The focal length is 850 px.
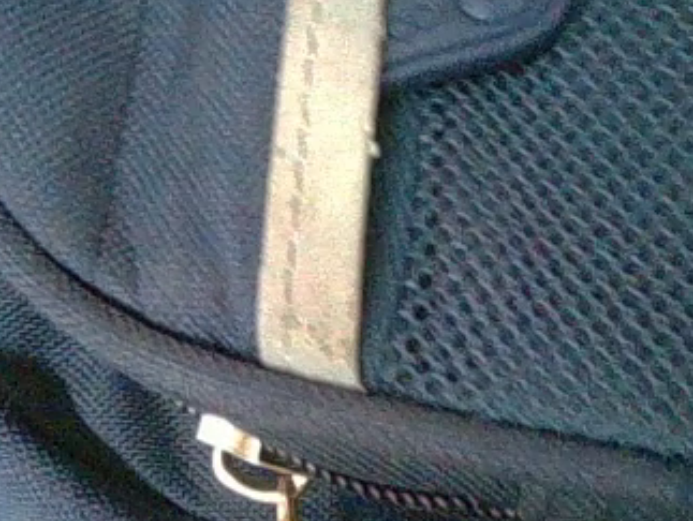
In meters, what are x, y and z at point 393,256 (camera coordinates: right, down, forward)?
(0.004, 0.000, 0.080)

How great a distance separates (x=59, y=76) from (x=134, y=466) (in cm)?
4.5

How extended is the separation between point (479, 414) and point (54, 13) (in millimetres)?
63

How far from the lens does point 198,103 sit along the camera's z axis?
88 millimetres

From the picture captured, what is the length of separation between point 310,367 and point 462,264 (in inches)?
0.68

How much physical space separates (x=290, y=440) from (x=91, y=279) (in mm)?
27

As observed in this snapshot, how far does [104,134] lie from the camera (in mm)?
91

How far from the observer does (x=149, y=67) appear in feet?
0.30

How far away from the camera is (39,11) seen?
9.4 centimetres

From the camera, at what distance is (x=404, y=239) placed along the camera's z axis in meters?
0.08

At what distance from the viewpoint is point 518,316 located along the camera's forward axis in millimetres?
77

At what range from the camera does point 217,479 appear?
3.70 inches

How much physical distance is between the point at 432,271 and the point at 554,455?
0.02 metres

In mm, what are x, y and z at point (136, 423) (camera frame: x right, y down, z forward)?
(-24, 19, 95)

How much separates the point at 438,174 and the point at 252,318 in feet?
0.07

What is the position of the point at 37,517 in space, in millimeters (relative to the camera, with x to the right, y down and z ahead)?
(-37, 30, 96)

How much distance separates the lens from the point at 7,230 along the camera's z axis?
9.0cm

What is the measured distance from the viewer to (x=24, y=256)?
89 mm
